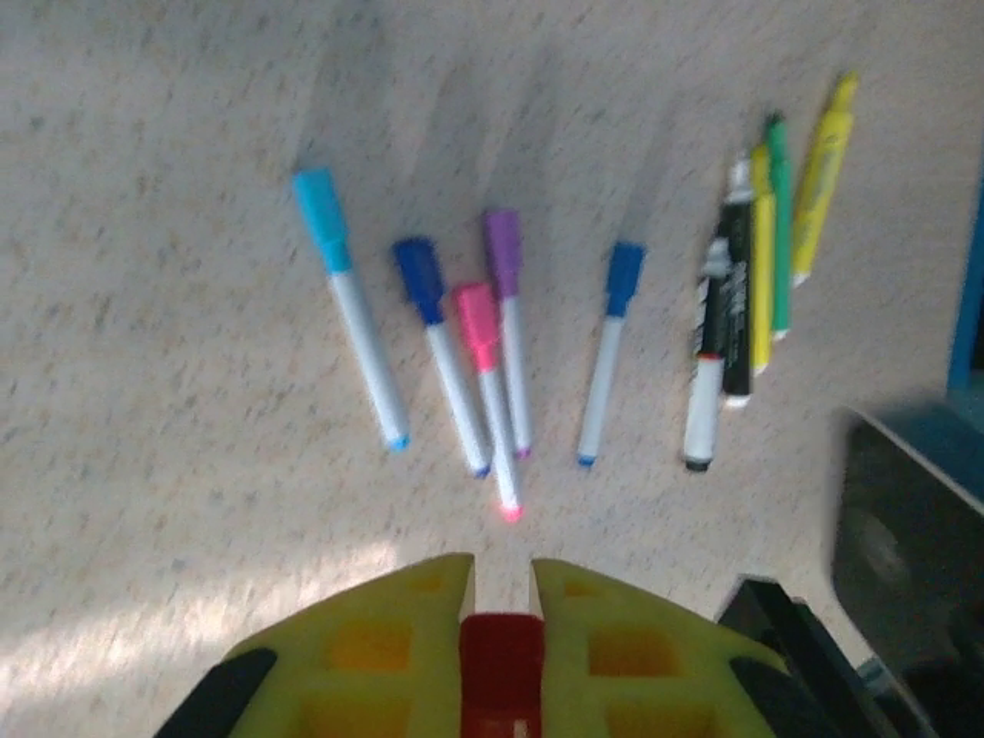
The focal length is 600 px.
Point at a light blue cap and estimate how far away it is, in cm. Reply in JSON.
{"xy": [319, 206], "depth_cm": 19.6}
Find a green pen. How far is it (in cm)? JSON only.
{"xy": [780, 176], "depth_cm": 31.5}
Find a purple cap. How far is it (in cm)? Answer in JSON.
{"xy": [503, 245], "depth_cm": 23.6}
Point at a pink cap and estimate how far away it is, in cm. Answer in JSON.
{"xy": [472, 299], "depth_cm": 23.6}
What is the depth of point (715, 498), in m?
0.36
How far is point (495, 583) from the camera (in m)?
0.28
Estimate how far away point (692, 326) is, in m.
0.32
